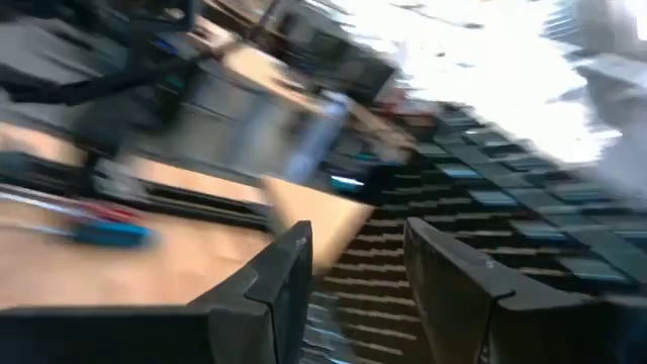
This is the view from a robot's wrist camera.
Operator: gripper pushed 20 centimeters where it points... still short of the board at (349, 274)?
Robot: Yes
